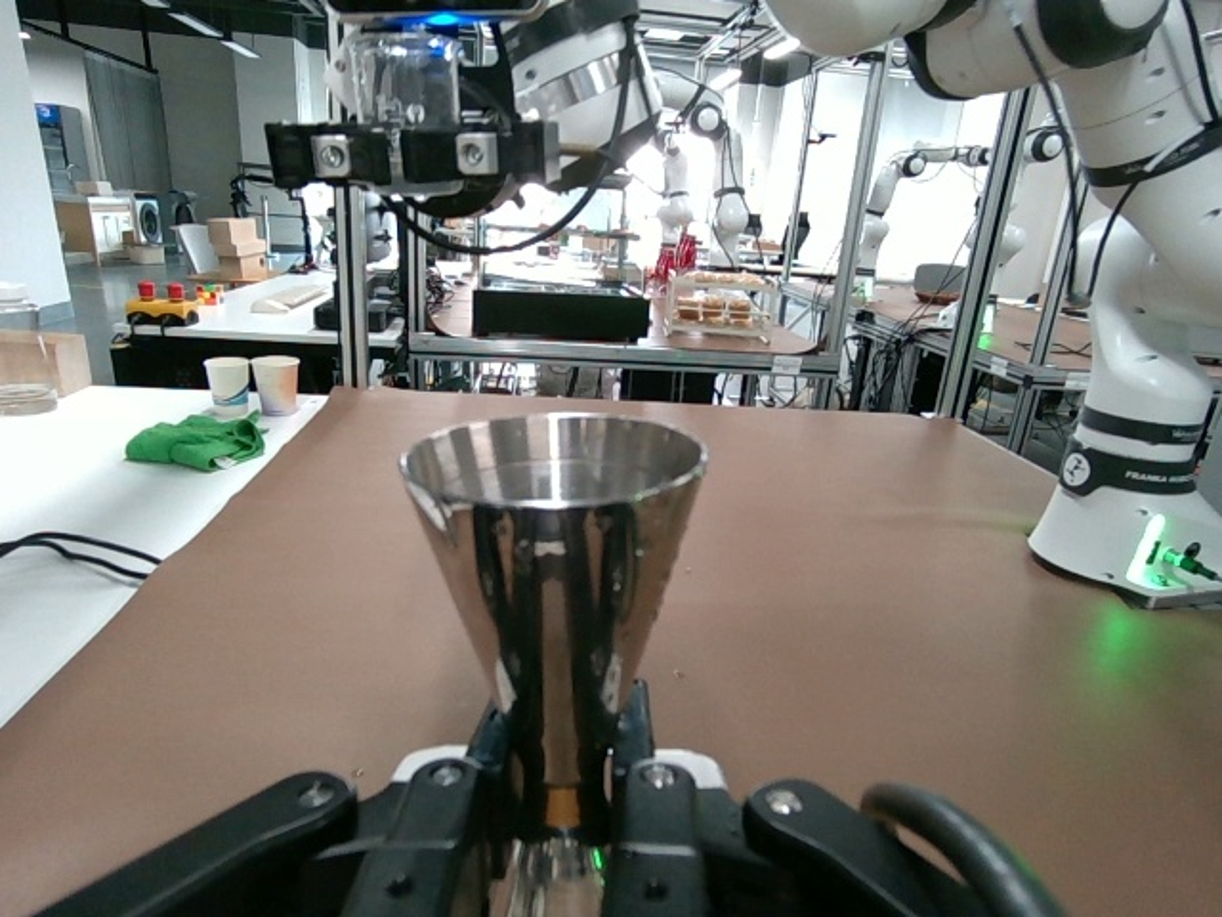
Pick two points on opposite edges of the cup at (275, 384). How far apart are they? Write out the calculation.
Real span ≈ 9.7 cm
Edge pixels: (275, 356), (275, 415)
Span in the image = 415 - 356 = 59 px
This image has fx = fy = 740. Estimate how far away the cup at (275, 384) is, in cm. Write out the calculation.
Depth = focal length · real span / span in the image = 740 · 9.7 / 59 = 121.7 cm
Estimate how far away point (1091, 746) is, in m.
0.558
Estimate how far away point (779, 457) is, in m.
1.174
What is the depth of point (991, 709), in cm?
59.0
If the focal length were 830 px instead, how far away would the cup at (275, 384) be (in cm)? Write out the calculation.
Depth = focal length · real span / span in the image = 830 · 9.7 / 59 = 136.5 cm
